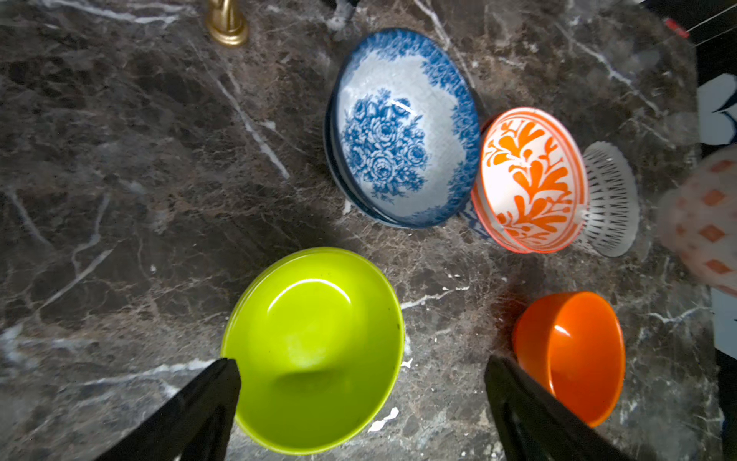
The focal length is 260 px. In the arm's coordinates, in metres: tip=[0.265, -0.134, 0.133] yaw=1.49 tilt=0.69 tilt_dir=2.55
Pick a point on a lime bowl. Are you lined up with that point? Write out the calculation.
Lime bowl: at (314, 339)
Where the gripper would land if lowered straight down: (307, 312)
Offset right in the picture ~ 0.007 m
Offset up in the picture ~ -0.020 m
Picture right, in the arm's axes = (cos(yaw), sin(yaw)) = (cos(1.49), sin(1.49)) = (0.081, 0.997)
Picture up, in the arm's axes = (-sin(yaw), cos(yaw)) = (-0.997, 0.081)
Move = offset right * picture right + offset up * picture up = 0.007 * (0.081, 0.997) + (-0.020) * (-0.997, 0.081) = (0.021, 0.005) m
Target = tip + move = (0.265, -0.134) + (0.021, 0.005) = (0.286, -0.129) m
Length of the move = sqrt(0.021**2 + 0.005**2) = 0.022 m
Lined up (within 0.02 m)? 0.022 >= 0.02, so no
